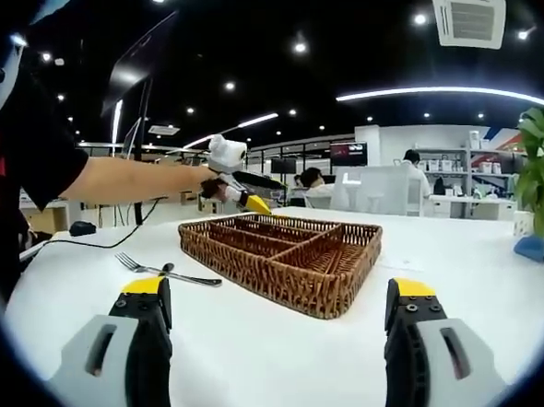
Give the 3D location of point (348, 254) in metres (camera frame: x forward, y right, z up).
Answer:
(0.340, 0.143, -0.098)

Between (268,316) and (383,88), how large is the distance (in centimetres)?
393.5

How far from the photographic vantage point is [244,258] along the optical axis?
0.243 metres

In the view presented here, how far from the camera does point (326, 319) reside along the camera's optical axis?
0.596 ft

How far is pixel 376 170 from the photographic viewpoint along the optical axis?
0.955 m

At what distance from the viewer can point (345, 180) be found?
1092 millimetres

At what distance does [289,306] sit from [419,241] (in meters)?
0.438

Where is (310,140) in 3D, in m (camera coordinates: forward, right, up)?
(5.264, 1.089, 1.794)

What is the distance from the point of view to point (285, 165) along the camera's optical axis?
4.518 meters

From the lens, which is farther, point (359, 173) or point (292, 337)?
point (359, 173)

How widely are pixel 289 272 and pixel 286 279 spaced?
0.012 meters

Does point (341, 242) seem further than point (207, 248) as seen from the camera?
Yes

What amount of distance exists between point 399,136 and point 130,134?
16.768 ft

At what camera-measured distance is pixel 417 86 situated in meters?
2.228

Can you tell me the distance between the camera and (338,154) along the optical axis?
3.127 metres

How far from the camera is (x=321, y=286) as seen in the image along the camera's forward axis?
177 mm

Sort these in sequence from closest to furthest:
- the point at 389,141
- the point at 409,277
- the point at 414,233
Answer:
the point at 409,277 → the point at 414,233 → the point at 389,141

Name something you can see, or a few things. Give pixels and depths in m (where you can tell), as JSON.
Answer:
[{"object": "basket", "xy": [274, 279], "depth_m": 0.214}, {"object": "fork", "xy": [168, 273], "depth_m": 0.270}, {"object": "black cable", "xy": [90, 243]}]
